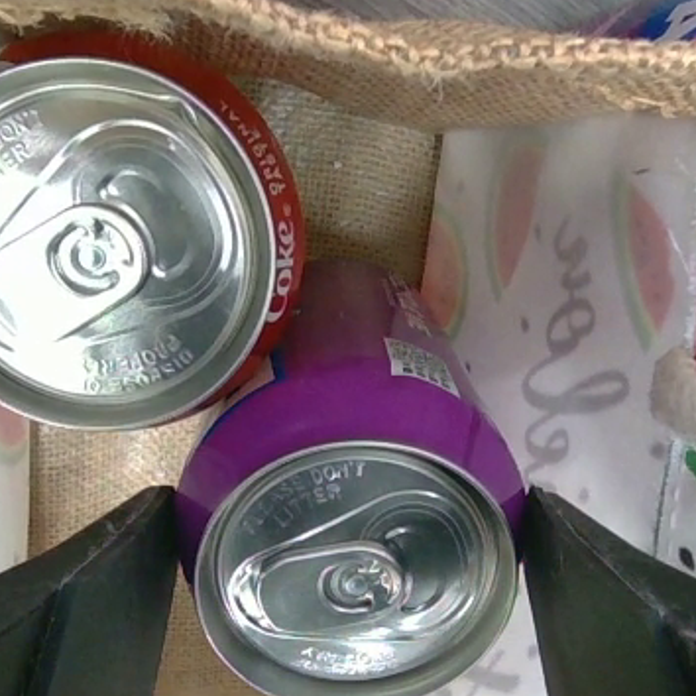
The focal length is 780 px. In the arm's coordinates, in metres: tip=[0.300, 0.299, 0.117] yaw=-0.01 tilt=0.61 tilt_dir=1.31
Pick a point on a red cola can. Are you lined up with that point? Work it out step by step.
Red cola can: pixel (97, 240)
Spot straight below the gripper: (349, 508)
Gap right in the image ≈ -0.040 m
Gap up in the image ≈ 0.052 m
Image right, in the arm's axes = (cos(yaw), sin(yaw)) = (cos(-0.01), sin(-0.01)) = (1.000, -0.010)
Image up, in the arm's axes = (-sin(yaw), cos(yaw)) = (0.010, 1.000)
Move = gap right * image right + gap up * image up = -0.040 * (1.000, -0.010) + 0.052 * (0.010, 1.000) = (-0.039, 0.052) m
New position = tip + move = (0.300, 0.299) + (-0.039, 0.052) = (0.261, 0.351) m
Distance to move = sqrt((-0.039)^2 + 0.052^2) = 0.065 m
Lined up (within 0.02 m)? 0.065 >= 0.02, so no
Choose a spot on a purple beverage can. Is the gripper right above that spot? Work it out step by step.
Purple beverage can: pixel (352, 565)
Spot straight below the gripper: (349, 508)
Gap right in the image ≈ -0.003 m
Gap up in the image ≈ -0.001 m
Image right, in the arm's axes = (cos(yaw), sin(yaw)) = (cos(-0.01), sin(-0.01)) = (1.000, -0.010)
Image up, in the arm's axes = (-sin(yaw), cos(yaw)) = (0.010, 1.000)
Move = gap right * image right + gap up * image up = -0.003 * (1.000, -0.010) + (-0.001) * (0.010, 1.000) = (-0.003, -0.001) m
New position = tip + move = (0.300, 0.299) + (-0.003, -0.001) = (0.297, 0.298) m
Distance to move = sqrt((-0.003)^2 + (-0.001)^2) = 0.003 m
Lined up (within 0.02 m)? 0.003 < 0.02, so yes
